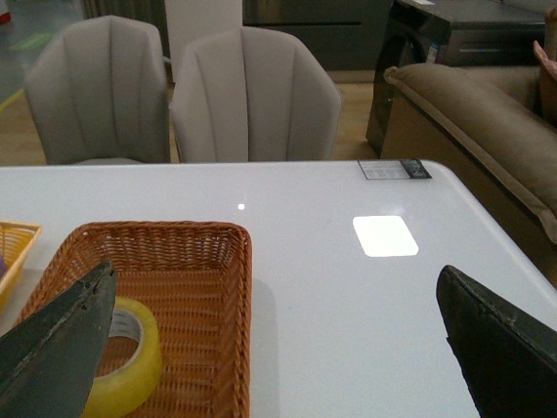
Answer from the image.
shift to point the fingers at the tape at (119, 391) = Left: 122 mm / down: 267 mm
forward gripper travel left to the tape at (119, 391) = 136 mm
